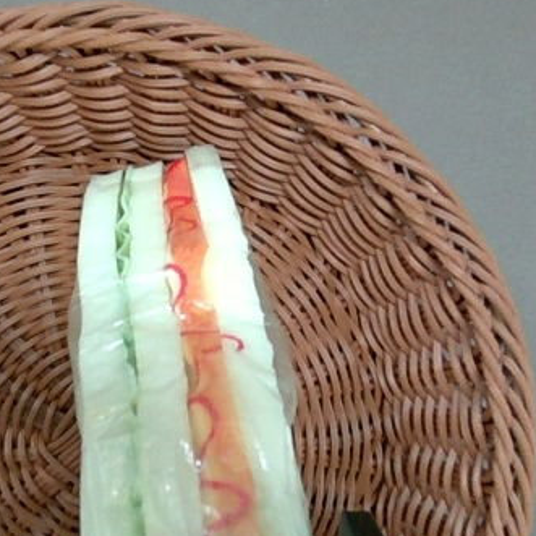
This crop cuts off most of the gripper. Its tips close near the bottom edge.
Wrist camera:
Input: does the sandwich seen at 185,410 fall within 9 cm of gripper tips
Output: Yes.
